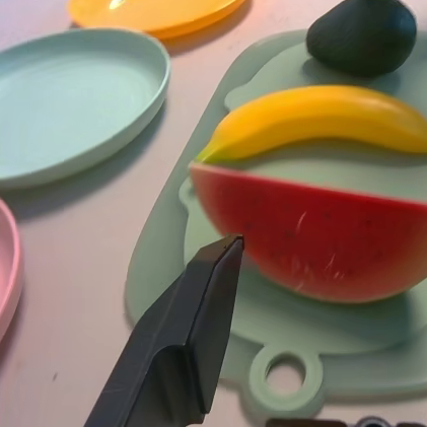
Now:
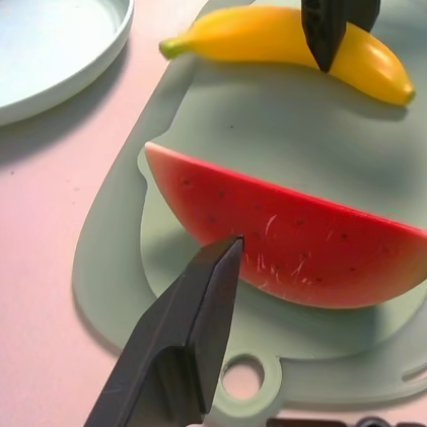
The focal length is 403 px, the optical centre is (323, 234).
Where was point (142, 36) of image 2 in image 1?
[174, 98]
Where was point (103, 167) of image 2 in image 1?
[144, 204]
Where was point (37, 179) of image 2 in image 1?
[85, 219]
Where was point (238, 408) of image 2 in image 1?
[283, 403]
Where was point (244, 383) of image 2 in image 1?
[288, 380]
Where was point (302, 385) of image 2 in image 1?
[344, 378]
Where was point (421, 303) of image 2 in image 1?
out of view
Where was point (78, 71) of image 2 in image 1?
[122, 125]
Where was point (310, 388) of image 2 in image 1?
[352, 381]
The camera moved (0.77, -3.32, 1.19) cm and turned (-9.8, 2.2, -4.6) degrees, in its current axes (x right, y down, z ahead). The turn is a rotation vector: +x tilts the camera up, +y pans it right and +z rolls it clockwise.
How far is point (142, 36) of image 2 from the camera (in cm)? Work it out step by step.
Same point in image 1: (174, 98)
Lens distortion: small
Corrected for the turn = (174, 98) rotated by (9.8, -2.2, 4.6) degrees = (159, -1)
Disparity in y = -1 - 36 = -37 px
Pixels from centre = -1 - 234 = -235 px
Depth = (focal length * move down - pixels from centre * move ahead) / disparity = (403 * (-3.32) - (-235) * 1.19) / (-37) = (-1337.96 - (-279.65)) / (-37) = -1058.31 / (-37) = 28.6 cm
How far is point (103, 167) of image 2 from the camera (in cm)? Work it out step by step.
Same point in image 1: (144, 204)
Lens distortion: small
Corrected for the turn = (144, 204) rotated by (9.8, -2.2, 4.6) degrees = (125, 116)
Disparity in y = 116 - 167 = -51 px
Pixels from centre = 116 - 234 = -118 px
Depth = (focal length * move down - pixels from centre * move ahead) / disparity = (403 * (-3.32) - (-118) * 1.19) / (-51) = (-1337.96 - (-140.42)) / (-51) = -1197.54 / (-51) = 23.5 cm
